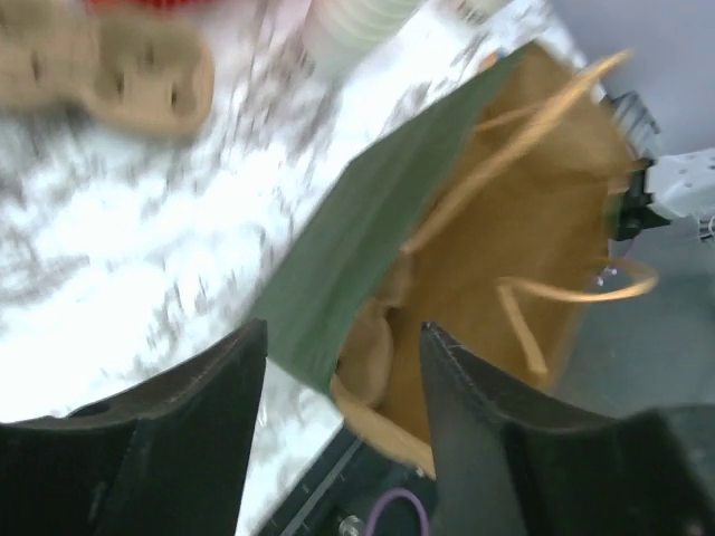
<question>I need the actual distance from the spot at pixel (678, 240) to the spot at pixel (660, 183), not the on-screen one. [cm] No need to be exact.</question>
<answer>about 36 cm</answer>
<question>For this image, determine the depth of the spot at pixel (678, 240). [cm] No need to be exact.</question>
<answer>about 78 cm</answer>
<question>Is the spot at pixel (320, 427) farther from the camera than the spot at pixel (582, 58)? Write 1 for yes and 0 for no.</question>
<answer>0</answer>
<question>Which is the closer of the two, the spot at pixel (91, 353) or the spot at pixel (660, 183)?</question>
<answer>the spot at pixel (91, 353)</answer>
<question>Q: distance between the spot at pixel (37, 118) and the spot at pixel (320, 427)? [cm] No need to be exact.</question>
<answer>about 40 cm</answer>
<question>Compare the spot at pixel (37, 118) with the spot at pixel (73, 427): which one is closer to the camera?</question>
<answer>the spot at pixel (73, 427)</answer>
